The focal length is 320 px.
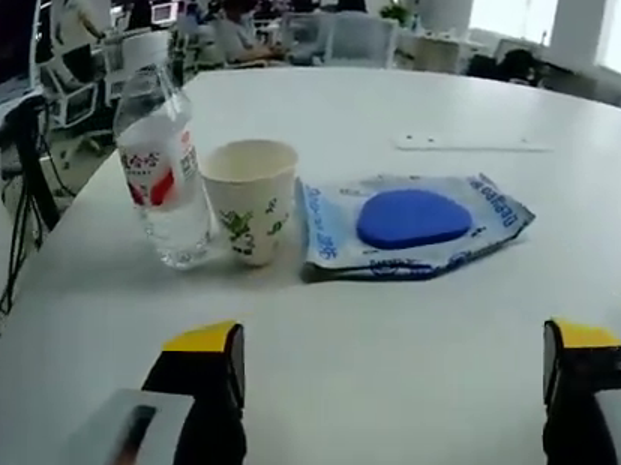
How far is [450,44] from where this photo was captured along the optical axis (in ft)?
8.590

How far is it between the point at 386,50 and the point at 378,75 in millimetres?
1257

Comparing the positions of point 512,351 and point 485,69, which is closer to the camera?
point 512,351

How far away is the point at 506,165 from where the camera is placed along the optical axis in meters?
0.385

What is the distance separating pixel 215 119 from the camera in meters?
0.522

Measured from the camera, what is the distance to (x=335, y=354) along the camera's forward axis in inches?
7.62

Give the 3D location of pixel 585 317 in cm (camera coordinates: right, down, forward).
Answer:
(21.8, 8.1, 18.3)

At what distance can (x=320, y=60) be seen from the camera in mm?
1868

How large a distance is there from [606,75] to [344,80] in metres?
2.589

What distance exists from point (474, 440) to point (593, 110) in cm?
125.7

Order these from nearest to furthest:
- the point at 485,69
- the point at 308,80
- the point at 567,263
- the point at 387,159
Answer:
the point at 567,263, the point at 387,159, the point at 308,80, the point at 485,69

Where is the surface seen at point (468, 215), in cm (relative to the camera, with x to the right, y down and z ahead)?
(15.1, -1.4, 27.7)

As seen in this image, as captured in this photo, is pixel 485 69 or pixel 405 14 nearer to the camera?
pixel 485 69

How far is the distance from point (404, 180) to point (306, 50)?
6.701 feet

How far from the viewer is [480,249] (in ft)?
0.824

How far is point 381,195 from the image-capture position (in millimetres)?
304

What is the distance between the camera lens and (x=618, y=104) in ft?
4.779

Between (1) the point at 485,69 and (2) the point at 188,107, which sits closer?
(2) the point at 188,107

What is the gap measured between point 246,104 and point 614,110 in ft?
4.891

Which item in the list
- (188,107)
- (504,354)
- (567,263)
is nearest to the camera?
(504,354)

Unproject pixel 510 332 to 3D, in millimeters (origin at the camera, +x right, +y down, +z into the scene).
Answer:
(139, 77, 189)

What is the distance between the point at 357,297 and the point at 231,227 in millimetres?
104

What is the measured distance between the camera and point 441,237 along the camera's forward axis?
261 mm
